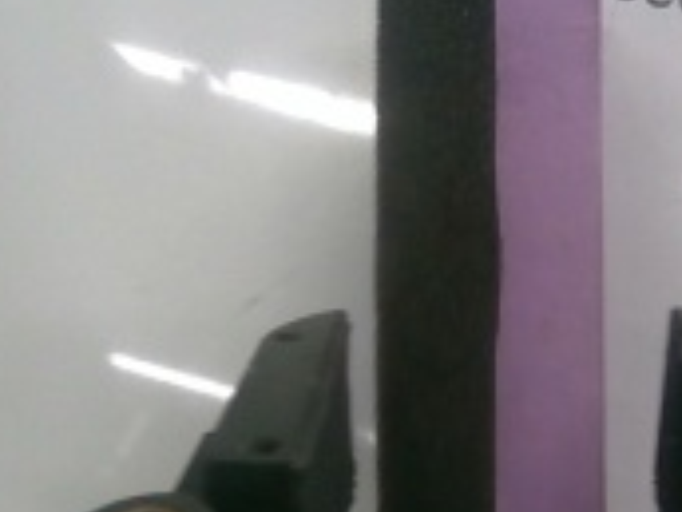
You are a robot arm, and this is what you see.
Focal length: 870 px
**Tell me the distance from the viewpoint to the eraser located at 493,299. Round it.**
The eraser located at 493,299 sits about 0.11 m away.

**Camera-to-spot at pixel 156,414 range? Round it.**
It's roughly 0.17 m from the lens.

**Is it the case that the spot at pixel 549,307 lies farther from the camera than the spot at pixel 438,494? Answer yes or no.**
Yes.

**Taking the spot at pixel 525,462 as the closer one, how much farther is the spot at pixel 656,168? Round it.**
0.04 m behind.

